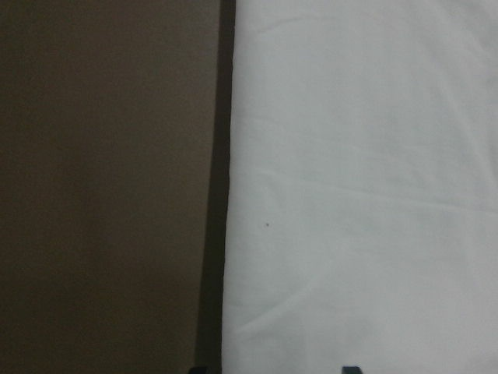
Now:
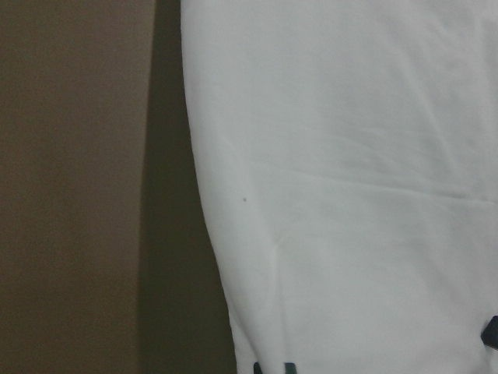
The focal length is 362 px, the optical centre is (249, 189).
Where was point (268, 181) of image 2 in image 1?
[319, 197]
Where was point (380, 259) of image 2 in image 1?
[420, 270]
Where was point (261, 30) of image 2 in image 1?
[314, 56]
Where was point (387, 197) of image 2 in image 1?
[428, 211]
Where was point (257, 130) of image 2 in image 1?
[309, 149]
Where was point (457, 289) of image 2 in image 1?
[492, 300]
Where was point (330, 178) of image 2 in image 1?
[375, 193]
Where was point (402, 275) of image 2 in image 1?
[441, 286]
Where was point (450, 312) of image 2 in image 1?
[485, 322]
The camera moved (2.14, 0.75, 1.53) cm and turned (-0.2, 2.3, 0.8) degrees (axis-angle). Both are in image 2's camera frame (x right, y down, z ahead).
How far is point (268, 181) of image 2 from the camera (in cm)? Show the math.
Same point in image 1: (319, 197)
Lens distortion: small
Corrected for the turn = (319, 197) rotated by (0.2, -2.3, -0.8) degrees = (304, 195)
Disparity in x = 304 − 268 = 36 px
Pixels from centre = 304 − 249 = 55 px
Depth = (focal length × move right − pixels from centre × move ahead) / disparity = (362 × 2.14 − 55 × 1.53) / 36 = (774.68 − 84.15) / 36 = 690.53 / 36 = 19.2 cm
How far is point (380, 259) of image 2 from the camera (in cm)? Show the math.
Same point in image 1: (420, 270)
Lens distortion: small
Corrected for the turn = (420, 270) rotated by (0.2, -2.3, -0.8) degrees = (404, 265)
Disparity in x = 404 − 380 = 24 px
Pixels from centre = 404 − 249 = 155 px
Depth = (focal length × move right − pixels from centre × move ahead) / disparity = (362 × 2.14 − 155 × 1.53) / 24 = (774.68 − 237.15) / 24 = 537.53 / 24 = 22.4 cm
